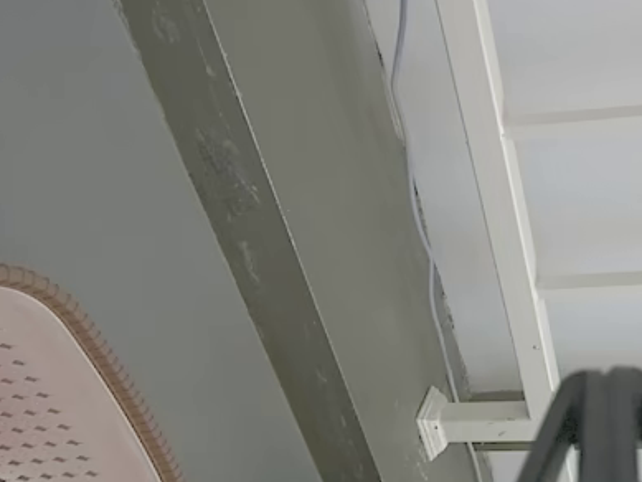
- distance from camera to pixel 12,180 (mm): 606
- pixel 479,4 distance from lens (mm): 739
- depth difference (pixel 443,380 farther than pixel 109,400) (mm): 590
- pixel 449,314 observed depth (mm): 1108
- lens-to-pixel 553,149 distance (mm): 956
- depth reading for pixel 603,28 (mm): 890
